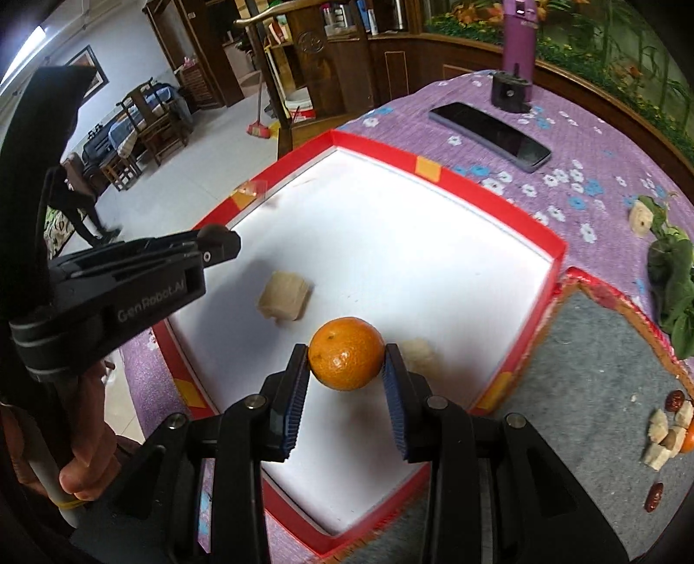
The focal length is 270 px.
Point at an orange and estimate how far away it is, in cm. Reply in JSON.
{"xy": [348, 349], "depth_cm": 10.4}
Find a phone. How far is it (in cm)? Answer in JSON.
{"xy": [504, 139], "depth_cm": 24.3}
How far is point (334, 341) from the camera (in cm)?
10.6
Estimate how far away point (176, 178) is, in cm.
191.9
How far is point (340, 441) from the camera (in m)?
0.14
